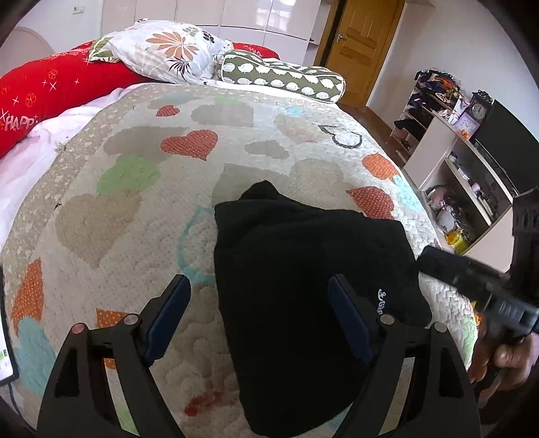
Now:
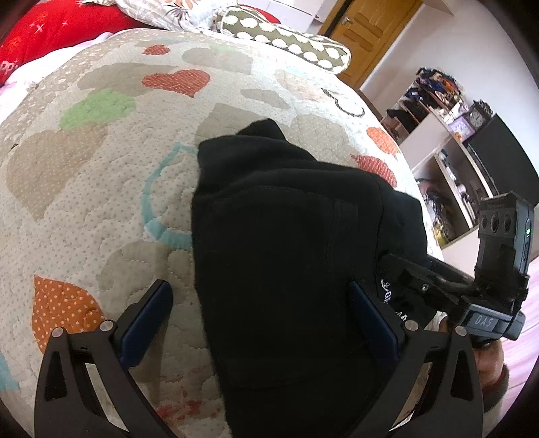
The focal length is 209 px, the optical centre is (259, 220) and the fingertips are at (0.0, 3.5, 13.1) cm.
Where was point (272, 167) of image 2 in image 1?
[271, 222]
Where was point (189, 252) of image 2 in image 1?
[214, 288]
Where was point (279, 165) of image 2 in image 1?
[276, 220]
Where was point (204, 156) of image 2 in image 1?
[219, 219]
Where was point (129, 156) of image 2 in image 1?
[163, 219]
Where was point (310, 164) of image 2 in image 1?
[301, 216]
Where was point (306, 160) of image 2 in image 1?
[298, 212]
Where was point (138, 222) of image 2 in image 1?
[176, 268]
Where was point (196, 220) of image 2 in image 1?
[219, 267]
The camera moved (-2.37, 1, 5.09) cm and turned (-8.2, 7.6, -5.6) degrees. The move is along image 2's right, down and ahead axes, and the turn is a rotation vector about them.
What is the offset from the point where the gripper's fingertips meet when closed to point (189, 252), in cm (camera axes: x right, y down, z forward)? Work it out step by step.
In image 1: (214, 288)
Lens distortion: small
Without the rotation = (214, 288) rotated by (8.2, -7.6, 5.6) degrees = (181, 252)
Disparity in x = 181 - 189 = -8 px, too small to triangulate
Estimated depth ≈ 12.0 cm
Right of the camera ≈ -4.2 cm
Down from the camera ≈ 2.0 cm
From the fingertips = (right, down, depth) - fingertips = (-4.2, 2.0, 12.0) - (0.0, 3.5, 13.1) = (-4.2, -1.5, -1.1) cm
If I closed now, would that point be between the fingertips? maybe
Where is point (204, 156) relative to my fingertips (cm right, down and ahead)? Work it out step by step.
In image 1: (219, 219)
Lens distortion: too large to triangulate
Estimated depth ≈ 13.4 cm
Right of the camera ≈ -3.7 cm
Down from the camera ≈ -4.4 cm
From the fingertips = (right, down, depth) - fingertips = (-3.7, -4.4, 13.4) - (0.0, 3.5, 13.1) = (-3.7, -7.9, 0.3) cm
If I closed now, would that point be between the fingertips? no
